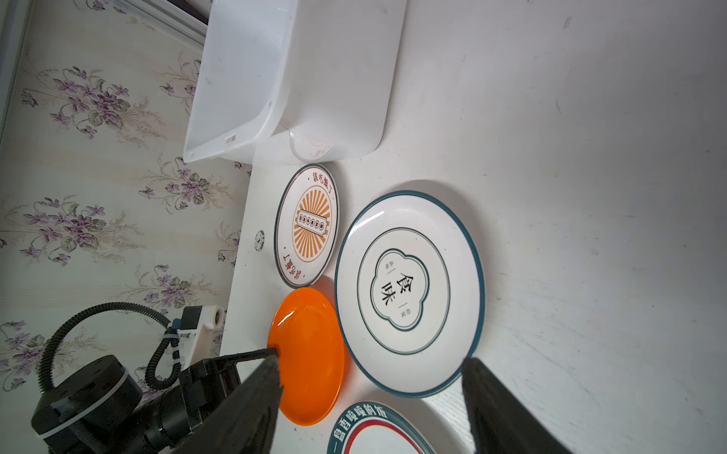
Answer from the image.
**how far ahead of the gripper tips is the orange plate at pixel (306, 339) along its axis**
About 0.188 m, forward only.

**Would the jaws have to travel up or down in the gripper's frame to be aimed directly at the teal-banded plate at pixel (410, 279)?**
Go down.

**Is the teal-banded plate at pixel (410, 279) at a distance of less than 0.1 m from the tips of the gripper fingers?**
no

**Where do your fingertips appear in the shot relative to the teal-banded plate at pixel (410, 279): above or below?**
In the shot, the fingertips are below the teal-banded plate at pixel (410, 279).

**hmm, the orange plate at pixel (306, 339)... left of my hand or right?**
Left, I think.

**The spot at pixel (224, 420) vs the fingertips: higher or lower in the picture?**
The spot at pixel (224, 420) is lower in the picture.

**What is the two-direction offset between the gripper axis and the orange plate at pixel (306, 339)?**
Move 0.082 m left and 0.205 m down.

